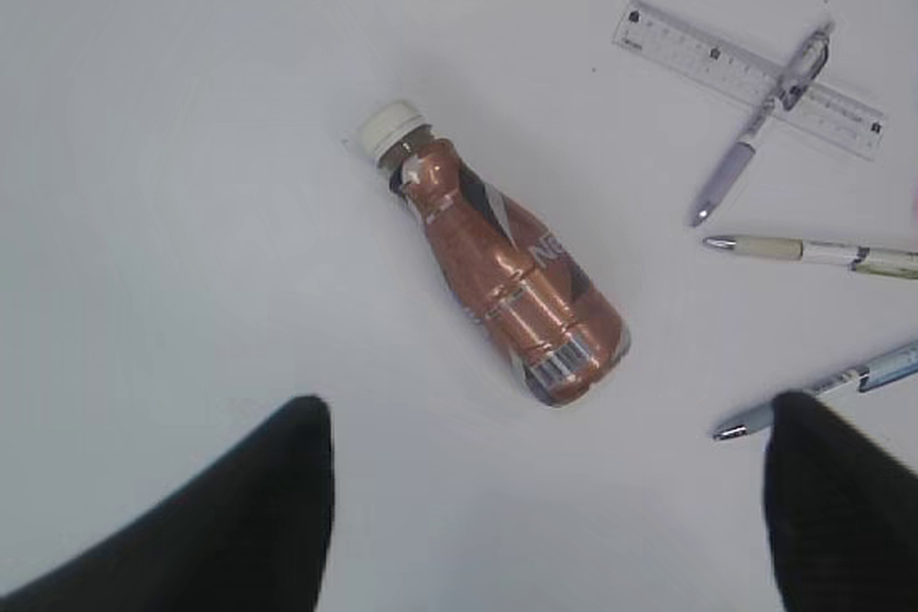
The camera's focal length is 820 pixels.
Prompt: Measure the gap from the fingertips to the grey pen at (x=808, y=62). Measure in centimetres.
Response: 40.5 cm

